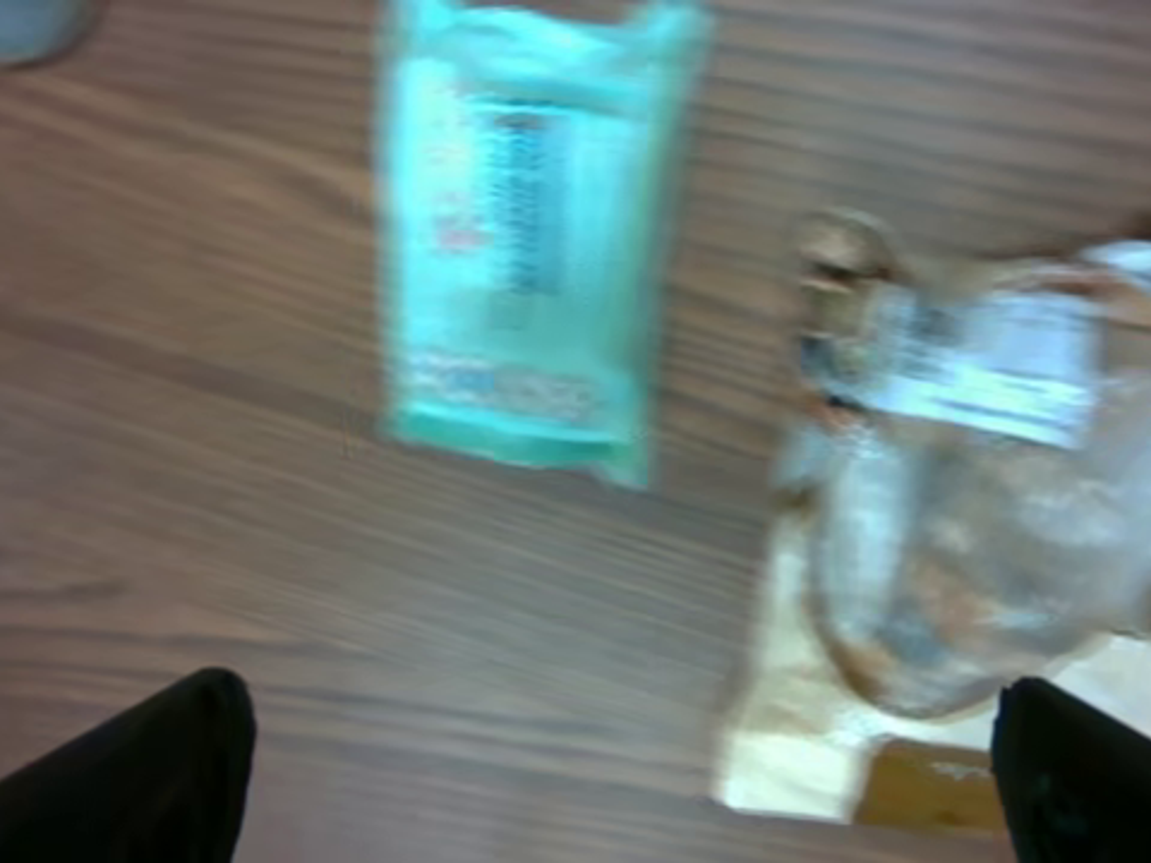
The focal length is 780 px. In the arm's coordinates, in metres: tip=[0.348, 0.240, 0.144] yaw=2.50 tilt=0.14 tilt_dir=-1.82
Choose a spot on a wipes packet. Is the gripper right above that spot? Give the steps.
Wipes packet: at (533, 99)
Going straight down, the gripper lands at: (670, 398)
Offset right in the image ≈ -0.034 m
Offset up in the image ≈ 0.082 m
Image right, in the arm's axes = (cos(yaw), sin(yaw)) = (cos(2.50), sin(2.50)) = (-0.801, 0.598)
Image up, in the arm's axes = (-sin(yaw), cos(yaw)) = (-0.598, -0.801)
Move = offset right * image right + offset up * image up = -0.034 * (-0.801, 0.598) + 0.082 * (-0.598, -0.801) = (-0.022, -0.086) m
Goal = tip + move = (0.348, 0.240) + (-0.022, -0.086) = (0.326, 0.154) m
Distance to move = sqrt((-0.022)^2 + (-0.086)^2) = 0.089 m
Lined up (within 0.02 m)? 0.089 >= 0.02, so no
